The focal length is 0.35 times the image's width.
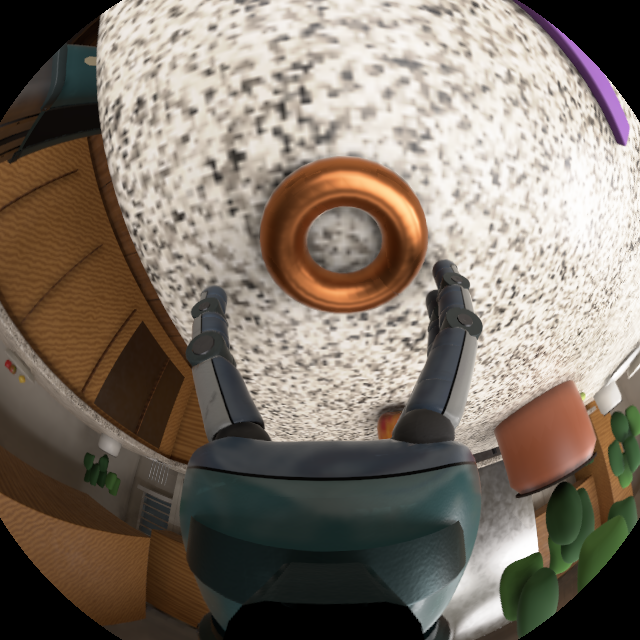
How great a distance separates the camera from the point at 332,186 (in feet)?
0.276

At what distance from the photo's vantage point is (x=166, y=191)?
9.5 cm

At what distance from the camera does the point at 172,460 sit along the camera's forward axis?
1225 millimetres

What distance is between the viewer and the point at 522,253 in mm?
111

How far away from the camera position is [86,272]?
29.63 inches

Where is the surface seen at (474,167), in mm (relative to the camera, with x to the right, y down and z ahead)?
(83, -82, 82)

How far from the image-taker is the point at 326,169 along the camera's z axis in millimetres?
81

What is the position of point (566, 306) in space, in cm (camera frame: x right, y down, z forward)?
(26.2, -1.4, 13.7)

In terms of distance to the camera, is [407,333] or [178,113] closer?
[178,113]

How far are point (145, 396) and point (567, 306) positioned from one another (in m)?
1.910

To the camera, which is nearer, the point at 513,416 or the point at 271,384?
the point at 271,384

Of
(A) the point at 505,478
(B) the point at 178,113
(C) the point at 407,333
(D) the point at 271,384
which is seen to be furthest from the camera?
(A) the point at 505,478

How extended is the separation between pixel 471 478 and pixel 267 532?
1.60 inches

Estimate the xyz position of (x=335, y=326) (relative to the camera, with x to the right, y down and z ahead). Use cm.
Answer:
(1.1, 0.5, 16.4)

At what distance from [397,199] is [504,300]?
0.132m

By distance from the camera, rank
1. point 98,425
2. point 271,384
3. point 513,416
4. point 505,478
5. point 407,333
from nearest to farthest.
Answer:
point 407,333 → point 271,384 → point 513,416 → point 98,425 → point 505,478

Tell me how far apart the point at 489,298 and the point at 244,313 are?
18.6cm

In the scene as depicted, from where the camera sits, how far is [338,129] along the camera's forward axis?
79 millimetres

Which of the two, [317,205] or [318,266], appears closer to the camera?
[317,205]

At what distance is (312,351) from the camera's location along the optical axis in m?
0.183

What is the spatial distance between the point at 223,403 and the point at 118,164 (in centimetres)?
15.6

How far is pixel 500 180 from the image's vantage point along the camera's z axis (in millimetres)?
83

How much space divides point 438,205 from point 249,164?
10.1cm
